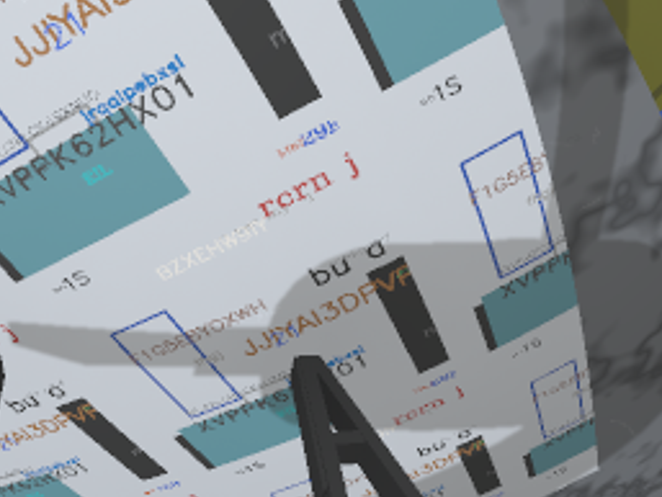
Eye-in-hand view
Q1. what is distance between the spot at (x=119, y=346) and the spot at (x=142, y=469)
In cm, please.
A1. About 5.0cm.

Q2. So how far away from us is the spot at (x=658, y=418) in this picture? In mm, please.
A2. Maybe 214mm.

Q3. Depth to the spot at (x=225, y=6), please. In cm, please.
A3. I'd estimate 9.6cm.

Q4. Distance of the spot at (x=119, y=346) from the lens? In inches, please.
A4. Maybe 5.3in.

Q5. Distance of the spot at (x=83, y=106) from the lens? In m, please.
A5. It's 0.101m away.

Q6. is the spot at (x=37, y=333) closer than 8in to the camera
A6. Yes

